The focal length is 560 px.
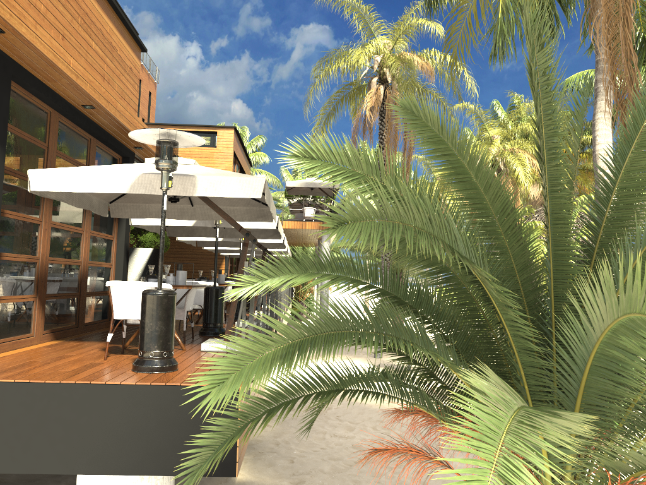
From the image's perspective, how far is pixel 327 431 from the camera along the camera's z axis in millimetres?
10073

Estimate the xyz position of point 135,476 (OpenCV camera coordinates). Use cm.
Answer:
(-152, 199, 455)

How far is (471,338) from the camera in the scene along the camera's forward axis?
4549 millimetres

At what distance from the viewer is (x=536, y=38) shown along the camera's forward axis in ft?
9.46

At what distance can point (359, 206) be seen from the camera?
2759mm

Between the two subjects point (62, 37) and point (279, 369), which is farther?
point (62, 37)

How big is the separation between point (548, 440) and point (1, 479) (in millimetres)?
6583

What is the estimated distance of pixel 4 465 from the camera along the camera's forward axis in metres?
4.34

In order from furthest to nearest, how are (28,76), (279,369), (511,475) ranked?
1. (28,76)
2. (279,369)
3. (511,475)

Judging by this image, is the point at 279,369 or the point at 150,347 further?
the point at 150,347

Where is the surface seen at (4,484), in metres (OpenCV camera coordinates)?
(-3.83, 3.03, 6.72)

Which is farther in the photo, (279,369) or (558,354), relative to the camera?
(558,354)

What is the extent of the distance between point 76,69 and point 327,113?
652 inches

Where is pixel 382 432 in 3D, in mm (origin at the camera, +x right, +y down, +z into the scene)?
(1083, 3637, 10158)

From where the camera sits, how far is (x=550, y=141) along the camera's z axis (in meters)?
3.31

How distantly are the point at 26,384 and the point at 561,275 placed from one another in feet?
13.4

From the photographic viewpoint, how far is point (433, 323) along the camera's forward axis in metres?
4.38

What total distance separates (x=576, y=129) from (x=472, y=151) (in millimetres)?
957

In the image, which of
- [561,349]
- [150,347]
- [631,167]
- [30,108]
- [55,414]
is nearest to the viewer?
[561,349]

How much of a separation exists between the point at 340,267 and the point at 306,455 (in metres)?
5.02

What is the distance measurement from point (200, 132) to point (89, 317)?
15.9 m

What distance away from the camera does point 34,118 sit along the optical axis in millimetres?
6420

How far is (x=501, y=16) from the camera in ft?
37.0
